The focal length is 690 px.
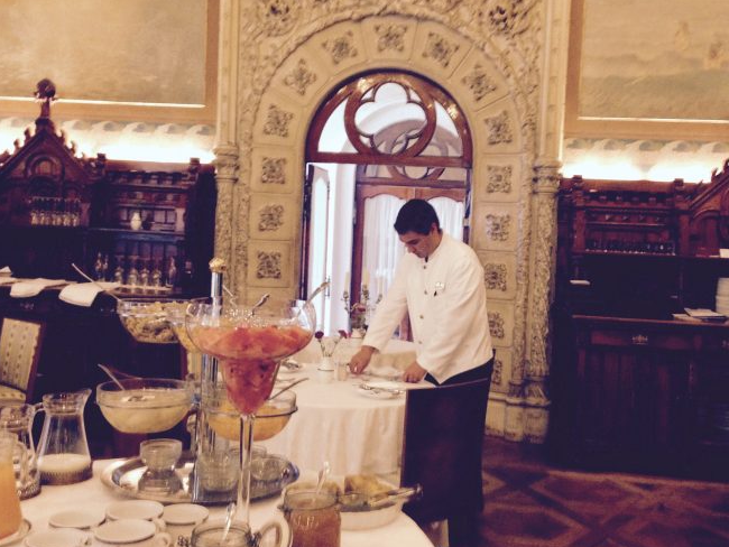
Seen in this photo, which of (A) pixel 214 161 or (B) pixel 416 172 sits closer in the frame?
(A) pixel 214 161

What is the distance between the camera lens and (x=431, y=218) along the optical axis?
3606 millimetres

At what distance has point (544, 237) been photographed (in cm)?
565

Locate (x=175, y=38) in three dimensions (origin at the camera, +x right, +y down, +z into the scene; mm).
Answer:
(-1706, -2126, 6249)

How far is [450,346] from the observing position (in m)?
3.45

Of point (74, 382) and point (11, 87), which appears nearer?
point (74, 382)

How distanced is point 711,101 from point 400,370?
3.84 m

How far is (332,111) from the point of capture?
6209 mm

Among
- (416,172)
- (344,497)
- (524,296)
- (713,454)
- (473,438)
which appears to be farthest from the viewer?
(416,172)

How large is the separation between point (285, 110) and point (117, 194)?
165cm

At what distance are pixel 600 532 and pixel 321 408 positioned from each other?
6.47 ft

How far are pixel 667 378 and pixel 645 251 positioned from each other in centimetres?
101

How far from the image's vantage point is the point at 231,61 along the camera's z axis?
19.9ft

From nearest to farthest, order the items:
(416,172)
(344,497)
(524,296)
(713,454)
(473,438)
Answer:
(344,497) → (473,438) → (713,454) → (524,296) → (416,172)

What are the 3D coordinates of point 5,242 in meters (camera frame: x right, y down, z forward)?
(-3.27, -0.28, 6.39)

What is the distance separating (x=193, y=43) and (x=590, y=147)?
3.64 m

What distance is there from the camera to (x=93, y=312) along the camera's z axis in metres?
5.55

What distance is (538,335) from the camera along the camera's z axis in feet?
18.8

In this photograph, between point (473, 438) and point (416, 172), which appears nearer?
point (473, 438)

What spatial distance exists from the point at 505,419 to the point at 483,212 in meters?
1.77

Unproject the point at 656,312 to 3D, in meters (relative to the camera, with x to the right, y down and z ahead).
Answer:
(2.18, 0.29, 5.06)

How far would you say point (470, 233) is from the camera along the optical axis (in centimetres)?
602

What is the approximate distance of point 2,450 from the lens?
1.30 metres
